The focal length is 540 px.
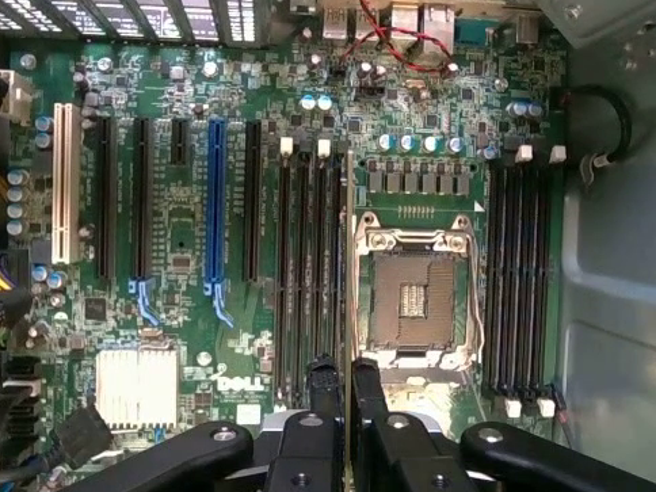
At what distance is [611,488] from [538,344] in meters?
0.255

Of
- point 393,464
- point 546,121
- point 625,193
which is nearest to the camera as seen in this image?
point 393,464

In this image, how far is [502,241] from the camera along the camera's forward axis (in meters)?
0.323

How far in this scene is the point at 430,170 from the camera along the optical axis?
12.45 inches

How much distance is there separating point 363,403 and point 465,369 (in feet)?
0.691

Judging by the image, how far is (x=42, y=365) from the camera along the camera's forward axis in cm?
29.5

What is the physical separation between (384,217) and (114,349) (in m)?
0.172

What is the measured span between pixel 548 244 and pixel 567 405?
0.096 m

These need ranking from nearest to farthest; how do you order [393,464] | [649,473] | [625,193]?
[393,464]
[649,473]
[625,193]

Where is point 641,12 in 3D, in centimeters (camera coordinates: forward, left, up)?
(22.2, -12.9, 9.6)

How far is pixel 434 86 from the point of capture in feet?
1.029

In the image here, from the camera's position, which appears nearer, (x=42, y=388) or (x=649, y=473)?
(x=649, y=473)

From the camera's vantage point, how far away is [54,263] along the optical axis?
28.6 centimetres

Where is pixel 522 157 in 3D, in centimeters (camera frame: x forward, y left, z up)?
(30.3, -10.9, 5.0)

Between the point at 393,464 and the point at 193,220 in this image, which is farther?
the point at 193,220

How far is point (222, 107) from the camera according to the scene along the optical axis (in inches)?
11.77

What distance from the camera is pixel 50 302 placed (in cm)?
29.2

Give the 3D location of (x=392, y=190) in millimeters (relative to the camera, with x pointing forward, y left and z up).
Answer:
(308, -37, 32)

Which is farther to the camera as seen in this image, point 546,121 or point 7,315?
point 546,121

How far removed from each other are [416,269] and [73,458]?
0.668 feet

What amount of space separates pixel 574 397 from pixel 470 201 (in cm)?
12.8

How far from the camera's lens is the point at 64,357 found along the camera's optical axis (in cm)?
29.7

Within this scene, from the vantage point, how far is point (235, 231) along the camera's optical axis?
304 millimetres
